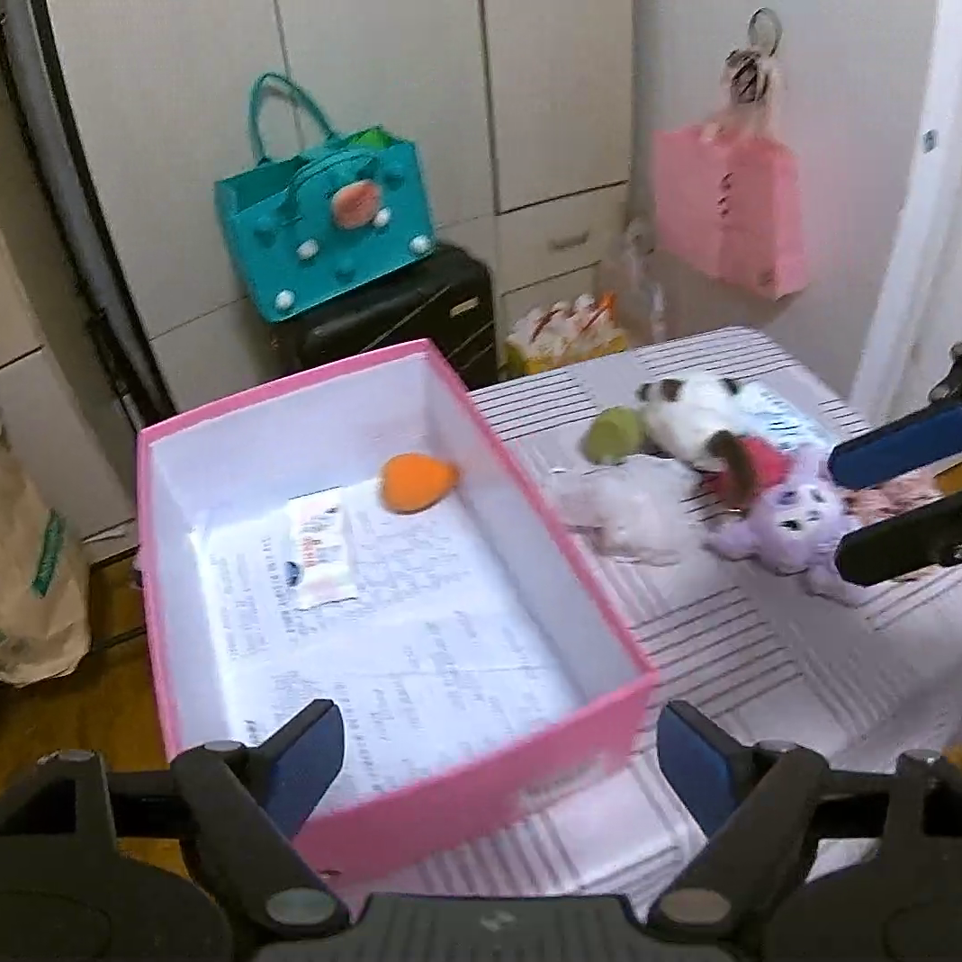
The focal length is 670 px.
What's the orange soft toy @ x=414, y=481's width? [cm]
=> Something like 5.1 cm.
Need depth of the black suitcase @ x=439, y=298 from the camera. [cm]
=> 96.1 cm, roughly.
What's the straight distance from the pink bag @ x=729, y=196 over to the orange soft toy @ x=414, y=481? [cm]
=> About 88.5 cm, straight-line.
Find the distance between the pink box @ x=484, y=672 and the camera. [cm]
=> I'd say 38.2 cm.
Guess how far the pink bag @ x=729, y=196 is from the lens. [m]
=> I'd estimate 0.967 m.
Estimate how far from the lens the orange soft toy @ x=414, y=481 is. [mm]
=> That's 448 mm.
